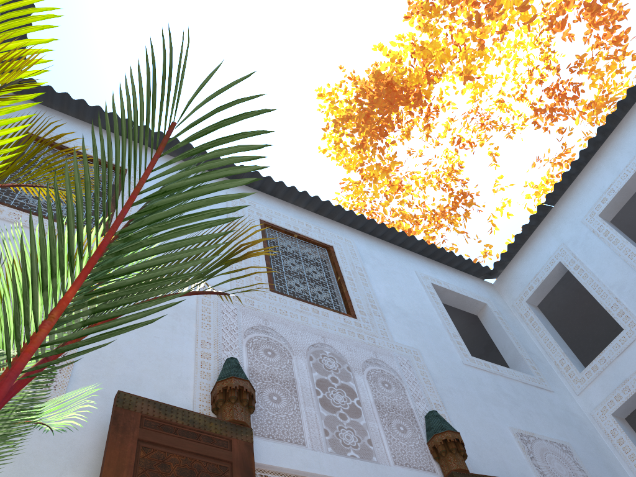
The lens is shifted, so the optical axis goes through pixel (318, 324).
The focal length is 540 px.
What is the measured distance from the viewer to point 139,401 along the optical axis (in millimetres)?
2088

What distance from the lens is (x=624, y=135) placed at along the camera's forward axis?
4600mm

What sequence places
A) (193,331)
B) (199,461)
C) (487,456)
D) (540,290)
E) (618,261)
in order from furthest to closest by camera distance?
(540,290)
(618,261)
(487,456)
(193,331)
(199,461)

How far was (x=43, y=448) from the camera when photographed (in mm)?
1891

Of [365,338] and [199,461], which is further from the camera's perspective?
[365,338]

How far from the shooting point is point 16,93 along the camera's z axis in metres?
3.83

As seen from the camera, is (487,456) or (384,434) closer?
(384,434)

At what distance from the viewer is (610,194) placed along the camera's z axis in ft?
14.9

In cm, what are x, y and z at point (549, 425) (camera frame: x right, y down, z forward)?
(160, 70, 377)

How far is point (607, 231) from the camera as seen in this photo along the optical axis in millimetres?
4479

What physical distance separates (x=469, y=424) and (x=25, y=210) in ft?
9.12

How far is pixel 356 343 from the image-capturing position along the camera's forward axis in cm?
340

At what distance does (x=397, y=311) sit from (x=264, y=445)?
197 centimetres

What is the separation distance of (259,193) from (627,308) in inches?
119

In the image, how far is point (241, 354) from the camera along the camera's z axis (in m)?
2.78

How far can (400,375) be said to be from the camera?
3351mm

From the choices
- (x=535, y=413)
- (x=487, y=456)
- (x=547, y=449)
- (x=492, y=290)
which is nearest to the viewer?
(x=487, y=456)

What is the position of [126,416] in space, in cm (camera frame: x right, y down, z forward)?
(-70, 34, 200)

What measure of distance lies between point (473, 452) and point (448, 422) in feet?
0.88

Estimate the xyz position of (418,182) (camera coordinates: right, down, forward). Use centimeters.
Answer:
(167, -236, 903)

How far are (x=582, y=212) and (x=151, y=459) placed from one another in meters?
4.33

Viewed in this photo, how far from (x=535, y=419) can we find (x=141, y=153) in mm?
3491

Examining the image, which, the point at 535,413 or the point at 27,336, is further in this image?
the point at 535,413
